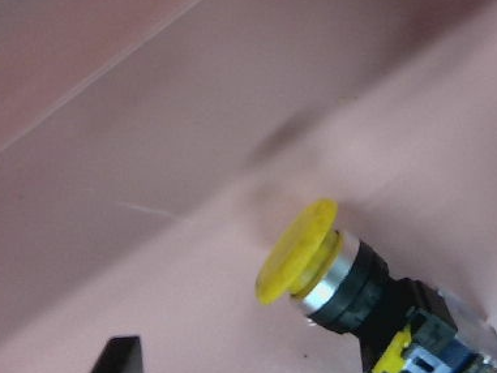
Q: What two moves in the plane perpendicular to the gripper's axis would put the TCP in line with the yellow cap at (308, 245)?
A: You'd move 3 millimetres left and 22 millimetres up.
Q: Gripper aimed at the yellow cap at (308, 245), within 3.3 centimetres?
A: Yes
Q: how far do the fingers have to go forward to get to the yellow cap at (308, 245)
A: Still 18 millimetres.
